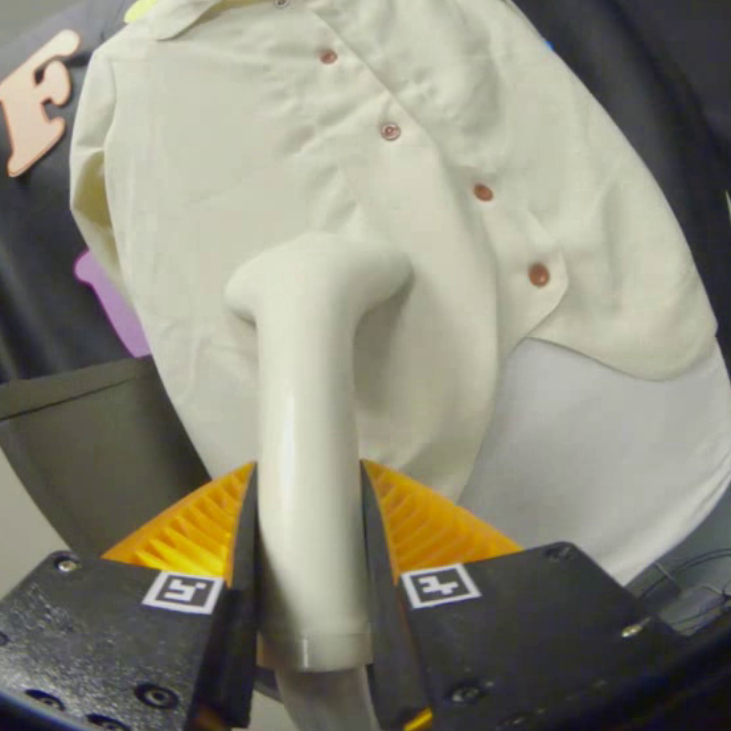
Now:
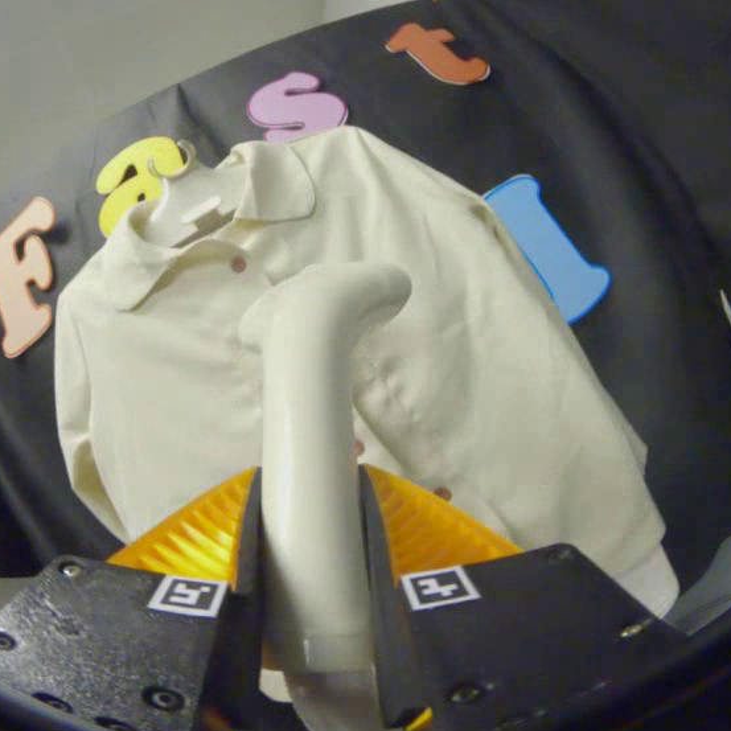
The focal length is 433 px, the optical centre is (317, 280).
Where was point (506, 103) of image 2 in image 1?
out of view
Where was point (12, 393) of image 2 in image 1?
[9, 219]
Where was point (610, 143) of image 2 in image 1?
[621, 33]
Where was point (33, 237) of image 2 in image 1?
[55, 63]
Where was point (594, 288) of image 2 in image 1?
hidden
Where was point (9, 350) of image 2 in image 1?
[14, 169]
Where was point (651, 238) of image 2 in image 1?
[655, 114]
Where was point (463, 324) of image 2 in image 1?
[486, 59]
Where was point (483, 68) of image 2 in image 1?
out of view
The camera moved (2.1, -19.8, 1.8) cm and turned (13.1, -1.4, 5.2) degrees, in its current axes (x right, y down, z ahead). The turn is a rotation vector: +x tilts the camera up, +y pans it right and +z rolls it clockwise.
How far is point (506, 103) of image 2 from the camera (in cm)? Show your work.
Same point in image 1: out of view, so can't triangulate
Depth ≈ 82.7 cm
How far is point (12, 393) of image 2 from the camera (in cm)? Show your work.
Same point in image 1: (9, 219)
Lens distortion: too large to triangulate
Depth ≈ 70.3 cm
